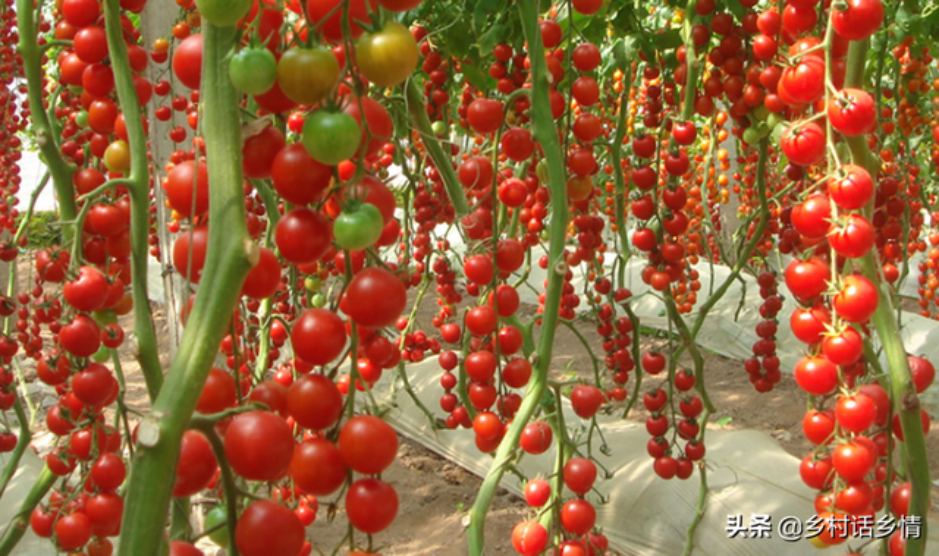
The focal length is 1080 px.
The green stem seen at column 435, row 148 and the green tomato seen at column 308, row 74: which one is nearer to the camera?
The green tomato
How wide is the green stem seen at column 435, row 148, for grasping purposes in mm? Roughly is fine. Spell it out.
Eleven millimetres
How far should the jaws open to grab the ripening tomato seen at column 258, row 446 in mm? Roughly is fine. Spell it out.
Twenty-nine millimetres
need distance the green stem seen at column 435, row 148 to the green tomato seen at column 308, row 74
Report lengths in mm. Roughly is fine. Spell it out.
Three hundred sixty-seven millimetres
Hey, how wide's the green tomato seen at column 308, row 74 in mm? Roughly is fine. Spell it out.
Twenty-four millimetres
